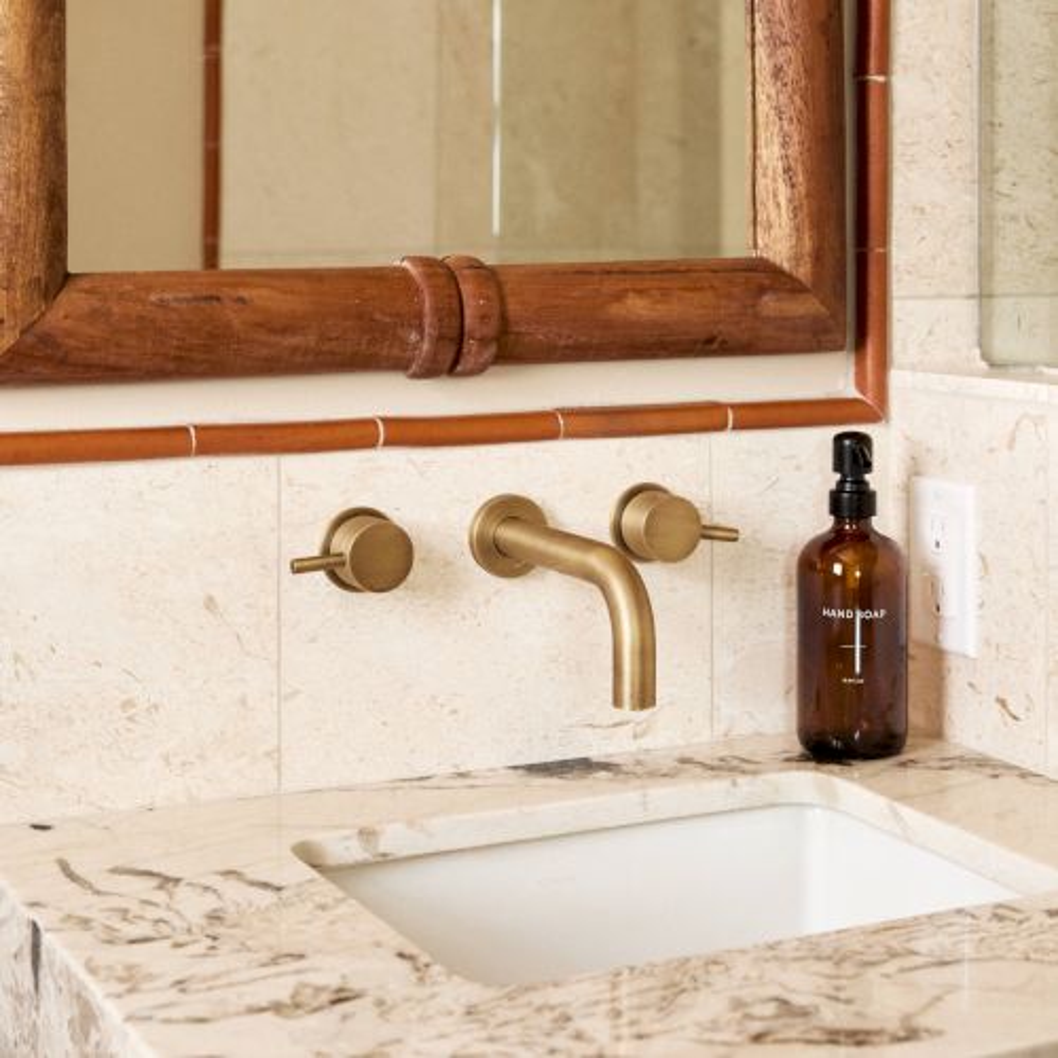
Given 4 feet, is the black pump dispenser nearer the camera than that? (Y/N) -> N
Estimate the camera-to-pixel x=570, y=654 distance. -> 6.6 feet
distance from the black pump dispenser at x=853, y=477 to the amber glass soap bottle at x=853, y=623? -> 0.3 feet
